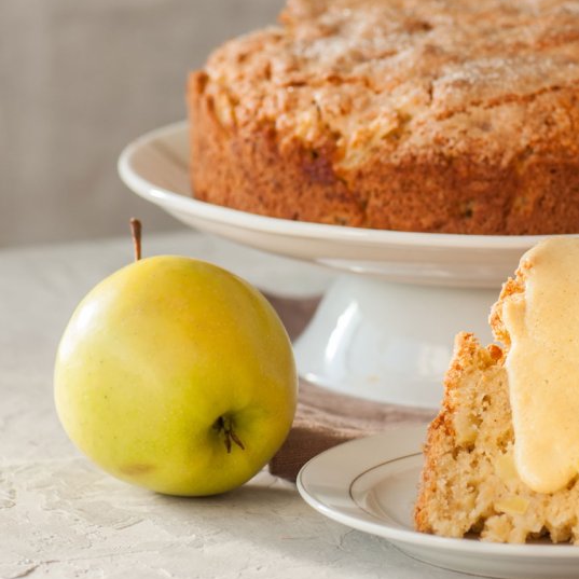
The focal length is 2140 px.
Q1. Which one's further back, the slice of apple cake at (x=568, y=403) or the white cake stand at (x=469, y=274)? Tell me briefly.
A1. The white cake stand is further away.

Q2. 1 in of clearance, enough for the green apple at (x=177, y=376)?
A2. no

